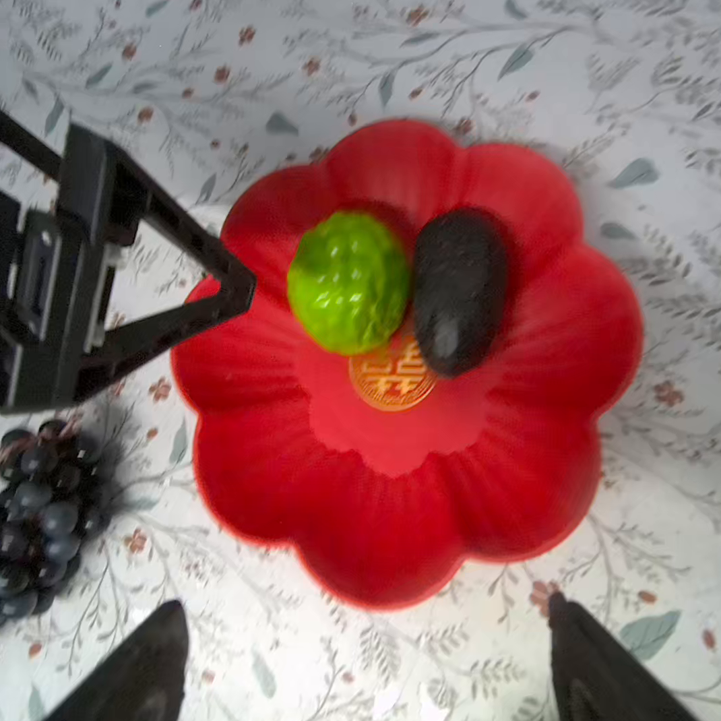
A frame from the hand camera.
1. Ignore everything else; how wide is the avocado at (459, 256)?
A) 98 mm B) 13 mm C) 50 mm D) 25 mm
C)
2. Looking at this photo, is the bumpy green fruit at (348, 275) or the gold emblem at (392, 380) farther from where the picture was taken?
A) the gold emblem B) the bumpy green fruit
A)
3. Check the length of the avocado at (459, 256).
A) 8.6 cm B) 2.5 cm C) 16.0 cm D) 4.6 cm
A)
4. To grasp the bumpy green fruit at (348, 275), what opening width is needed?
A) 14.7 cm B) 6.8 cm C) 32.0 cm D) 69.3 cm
B)
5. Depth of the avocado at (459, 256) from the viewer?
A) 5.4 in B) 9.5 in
B)
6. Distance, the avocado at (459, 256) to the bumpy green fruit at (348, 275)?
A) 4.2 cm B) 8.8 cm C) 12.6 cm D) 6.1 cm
D)
